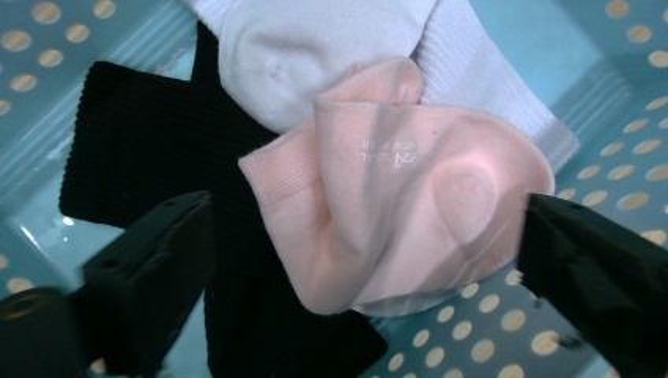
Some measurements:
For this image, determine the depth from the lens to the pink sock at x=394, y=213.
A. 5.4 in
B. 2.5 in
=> A
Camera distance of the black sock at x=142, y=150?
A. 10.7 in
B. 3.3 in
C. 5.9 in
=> C
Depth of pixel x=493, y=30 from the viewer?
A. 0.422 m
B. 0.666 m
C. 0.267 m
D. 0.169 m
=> D
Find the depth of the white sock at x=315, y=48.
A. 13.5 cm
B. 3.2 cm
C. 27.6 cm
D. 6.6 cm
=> A
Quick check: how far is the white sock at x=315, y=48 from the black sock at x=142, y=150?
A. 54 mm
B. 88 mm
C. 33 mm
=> B
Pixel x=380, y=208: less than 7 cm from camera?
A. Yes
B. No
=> B
